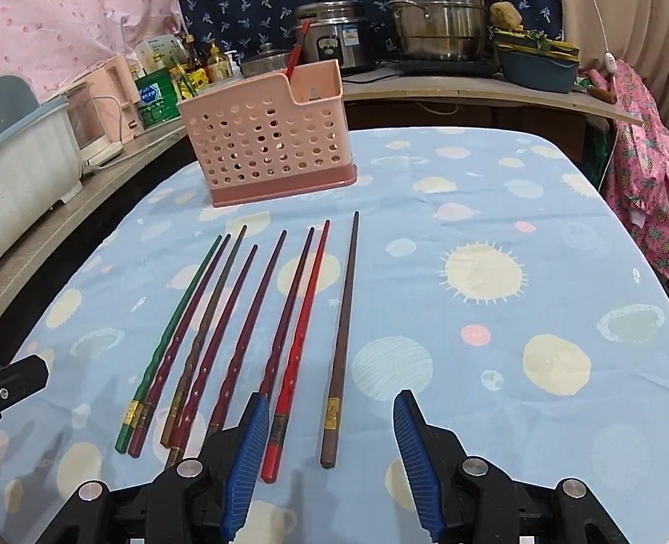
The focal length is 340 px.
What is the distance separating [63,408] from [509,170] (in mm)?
532

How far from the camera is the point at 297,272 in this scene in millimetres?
282

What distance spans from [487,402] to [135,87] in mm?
948

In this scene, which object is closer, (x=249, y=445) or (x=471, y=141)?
(x=249, y=445)

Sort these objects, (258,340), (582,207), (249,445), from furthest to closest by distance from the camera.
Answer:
(582,207)
(258,340)
(249,445)

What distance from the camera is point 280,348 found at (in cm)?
22.3

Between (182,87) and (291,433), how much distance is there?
119.7 centimetres

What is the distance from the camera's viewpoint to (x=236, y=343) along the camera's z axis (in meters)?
0.236

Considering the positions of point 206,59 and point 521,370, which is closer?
point 521,370

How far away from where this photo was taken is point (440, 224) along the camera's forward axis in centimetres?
30.2

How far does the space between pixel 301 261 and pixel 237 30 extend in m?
1.337

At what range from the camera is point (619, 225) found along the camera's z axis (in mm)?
267

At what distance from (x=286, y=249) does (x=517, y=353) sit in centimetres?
21.2

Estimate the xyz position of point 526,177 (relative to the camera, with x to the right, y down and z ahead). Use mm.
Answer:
(225, -118, 356)

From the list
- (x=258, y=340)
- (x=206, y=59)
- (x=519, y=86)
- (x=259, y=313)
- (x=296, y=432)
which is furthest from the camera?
(x=206, y=59)

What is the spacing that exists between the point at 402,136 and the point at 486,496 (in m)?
0.530

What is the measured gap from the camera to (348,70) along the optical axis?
938mm

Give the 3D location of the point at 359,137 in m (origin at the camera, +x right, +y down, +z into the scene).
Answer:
(0.041, -0.218, 0.531)

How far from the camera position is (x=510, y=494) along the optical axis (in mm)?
59

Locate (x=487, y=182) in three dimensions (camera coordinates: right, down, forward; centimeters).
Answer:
(17.0, -10.5, 35.4)

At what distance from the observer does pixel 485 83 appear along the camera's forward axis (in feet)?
2.351

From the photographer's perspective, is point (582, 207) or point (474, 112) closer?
point (582, 207)

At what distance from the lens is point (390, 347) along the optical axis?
210 mm
